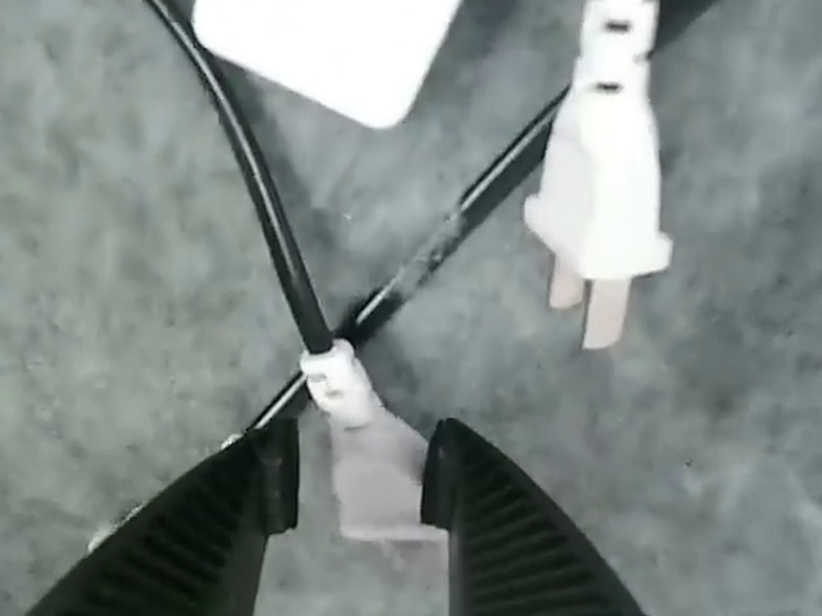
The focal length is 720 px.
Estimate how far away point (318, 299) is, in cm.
13.1
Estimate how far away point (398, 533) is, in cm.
14.4
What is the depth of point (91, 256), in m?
0.126
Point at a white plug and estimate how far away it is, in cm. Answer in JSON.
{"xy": [379, 490], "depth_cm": 13.8}
